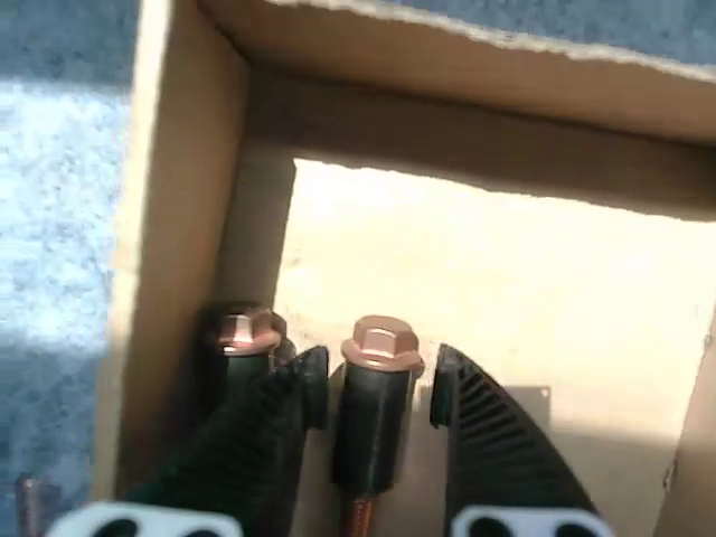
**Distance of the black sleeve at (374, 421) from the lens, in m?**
0.117 meters

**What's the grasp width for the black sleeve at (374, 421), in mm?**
15 millimeters

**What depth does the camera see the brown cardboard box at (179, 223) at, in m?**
0.103 meters

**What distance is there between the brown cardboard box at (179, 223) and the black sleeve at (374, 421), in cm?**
6.1 centimeters

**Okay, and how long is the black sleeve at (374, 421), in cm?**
3.1 centimeters

